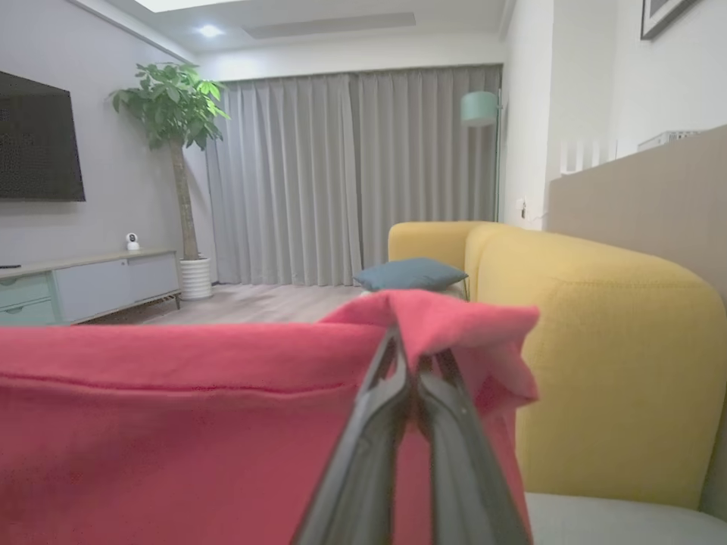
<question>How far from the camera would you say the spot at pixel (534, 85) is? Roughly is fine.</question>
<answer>200 centimetres</answer>
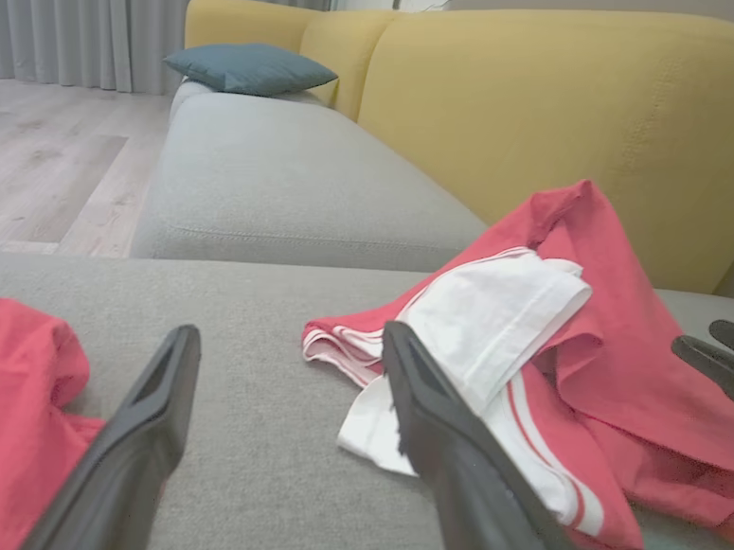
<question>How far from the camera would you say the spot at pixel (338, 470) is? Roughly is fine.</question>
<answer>24 centimetres</answer>
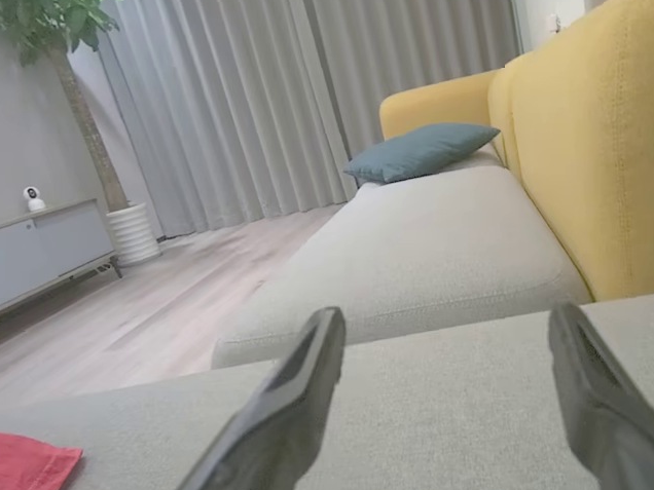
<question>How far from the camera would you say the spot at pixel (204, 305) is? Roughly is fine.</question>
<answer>226 centimetres</answer>
